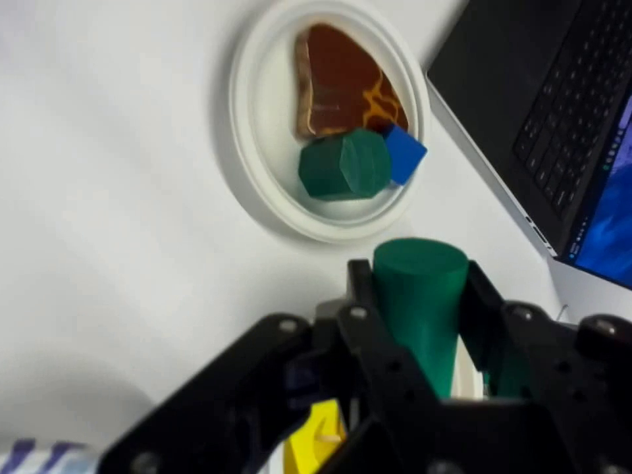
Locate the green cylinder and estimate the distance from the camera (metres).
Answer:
[422,307], 0.145 metres

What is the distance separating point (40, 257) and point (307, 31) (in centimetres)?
18.6

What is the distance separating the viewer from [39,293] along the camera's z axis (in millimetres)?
217

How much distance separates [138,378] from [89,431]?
0.031 meters

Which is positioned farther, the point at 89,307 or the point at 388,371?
the point at 89,307

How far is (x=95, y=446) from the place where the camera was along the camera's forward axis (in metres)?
0.232

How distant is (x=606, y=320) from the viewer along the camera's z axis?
0.120 m

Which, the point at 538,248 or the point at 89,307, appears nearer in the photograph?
the point at 89,307

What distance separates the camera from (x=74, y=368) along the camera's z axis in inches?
8.90

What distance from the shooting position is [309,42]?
0.923ft

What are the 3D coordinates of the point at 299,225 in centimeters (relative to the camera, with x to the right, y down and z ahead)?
(-0.9, -0.7, 27.9)

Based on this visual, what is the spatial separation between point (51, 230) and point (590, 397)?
216mm

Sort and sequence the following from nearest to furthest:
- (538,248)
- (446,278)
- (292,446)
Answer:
(446,278)
(292,446)
(538,248)

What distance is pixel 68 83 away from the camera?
221mm

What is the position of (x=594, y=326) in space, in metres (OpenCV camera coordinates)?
(0.068, 0.022, 0.118)

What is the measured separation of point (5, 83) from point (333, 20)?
0.588 feet

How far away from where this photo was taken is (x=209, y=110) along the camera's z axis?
260 millimetres

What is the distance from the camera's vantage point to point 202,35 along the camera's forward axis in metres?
0.256
